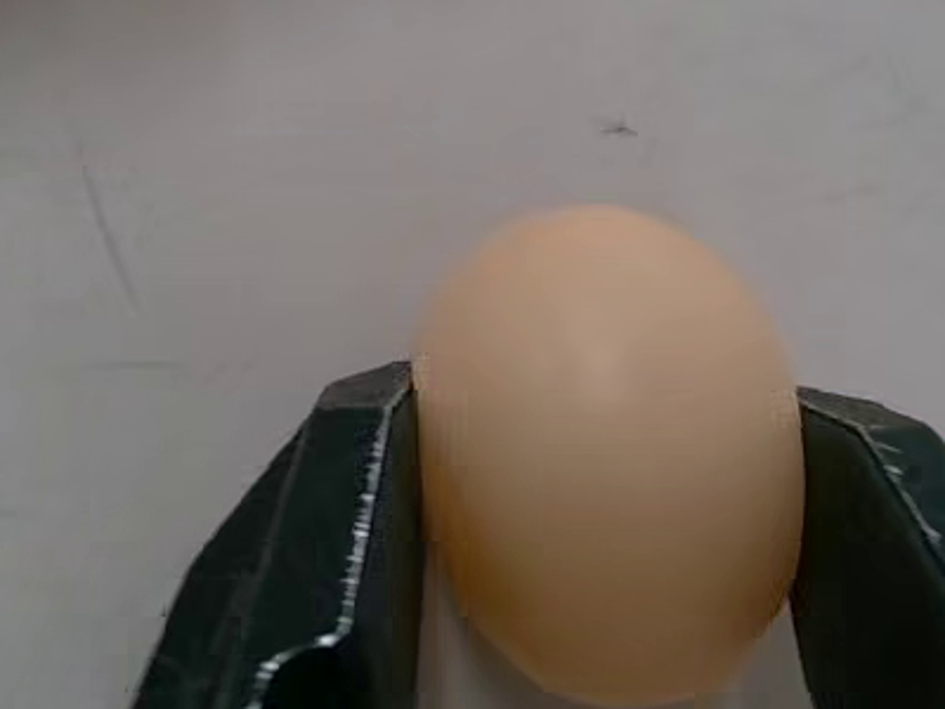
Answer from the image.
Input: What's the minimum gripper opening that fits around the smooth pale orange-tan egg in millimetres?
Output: 34 mm
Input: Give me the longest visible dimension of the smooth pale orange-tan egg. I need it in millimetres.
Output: 48 mm
